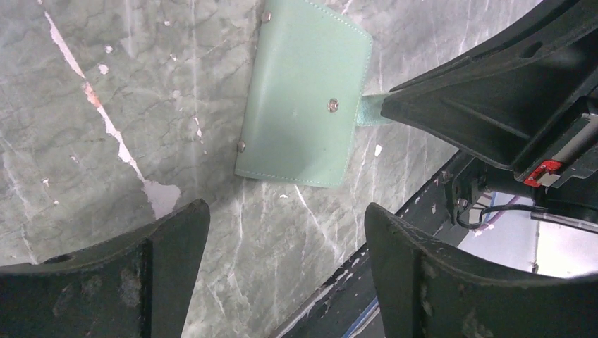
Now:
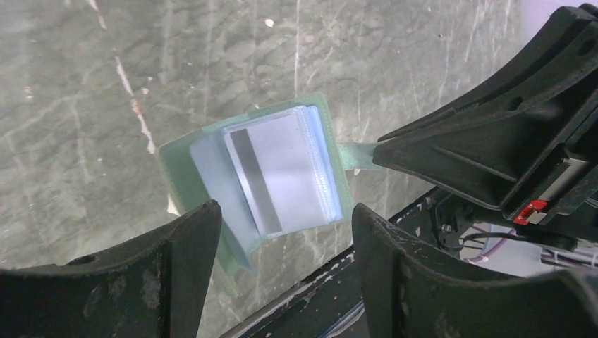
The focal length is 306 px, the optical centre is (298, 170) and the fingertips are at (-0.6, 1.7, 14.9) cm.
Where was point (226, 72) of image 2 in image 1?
[221, 35]
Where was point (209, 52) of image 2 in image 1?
[195, 4]
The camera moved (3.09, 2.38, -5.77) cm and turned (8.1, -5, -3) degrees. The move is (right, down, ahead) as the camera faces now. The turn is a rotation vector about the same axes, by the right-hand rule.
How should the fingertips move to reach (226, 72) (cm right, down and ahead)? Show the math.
Same point in image 1: (221, 35)
Lens distortion: small
Corrected for the turn = (221, 35) rotated by (-8.1, 5, 3) degrees = (258, 83)
Disparity in x = 258 − 226 = 32 px
Pixels from centre = 258 − 298 = -40 px
Depth = (focal length × move right − pixels from centre × move ahead) / disparity = (306 × 3.09 − (-40) × (-5.77)) / 32 = (945.54 − 230.8) / 32 = 714.74 / 32 = 22.3 cm
Right of the camera = (x − centre x) × depth / focal length = (226 − 298) × 22.3 / 306 = -5.2 cm
Down from the camera = (y − centre y) × depth / focal length = (72 − 170) × 22.3 / 306 = -7.1 cm
From the fingertips = (right, down, depth) − fingertips = (-5.2, -7.1, 22.3) − (-0.6, 1.7, 14.9) = (-4.6, -8.8, 7.4) cm
Between the fingers? no
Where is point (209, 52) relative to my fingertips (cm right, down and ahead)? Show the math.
Same point in image 1: (195, 4)
Lens distortion: small
Corrected for the turn = (195, 4) rotated by (-8.1, 5, 3) degrees = (236, 55)
Disparity in x = 236 − 209 = 27 px
Pixels from centre = 236 − 298 = -62 px
Depth = (focal length × move right − pixels from centre × move ahead) / disparity = (306 × 3.09 − (-62) × (-5.77)) / 27 = (945.54 − 357.74) / 27 = 587.8 / 27 = 21.8 cm
Right of the camera = (x − centre x) × depth / focal length = (209 − 298) × 21.8 / 306 = -6.3 cm
Down from the camera = (y − centre y) × depth / focal length = (52 − 170) × 21.8 / 306 = -8.4 cm
From the fingertips = (right, down, depth) − fingertips = (-6.3, -8.4, 21.8) − (-0.6, 1.7, 14.9) = (-5.7, -10.1, 6.9) cm
Between the fingers? no
